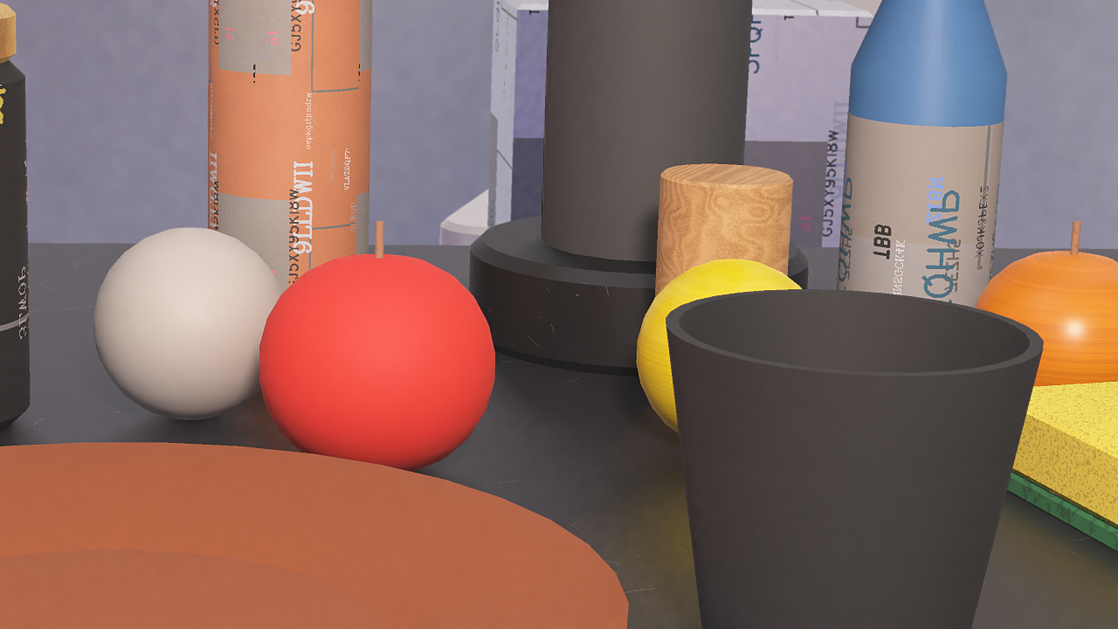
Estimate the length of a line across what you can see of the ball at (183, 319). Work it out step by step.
True size ≈ 5.7 cm
Edge pixels: (162, 415), (204, 228)
Size in pixels = √((204 - 162)² + (415 - 228)²) = 192 px
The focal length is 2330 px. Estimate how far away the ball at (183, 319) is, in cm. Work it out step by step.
Depth = focal length · true size / size in pixels = 2330 · 5.7 / 192 = 69.2 cm
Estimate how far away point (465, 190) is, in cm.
336.6
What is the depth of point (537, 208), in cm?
177.4
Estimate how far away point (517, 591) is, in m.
0.530
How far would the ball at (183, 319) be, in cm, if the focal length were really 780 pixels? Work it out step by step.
Depth = focal length · true size / size in pixels = 780 · 5.7 / 192 = 23.2 cm
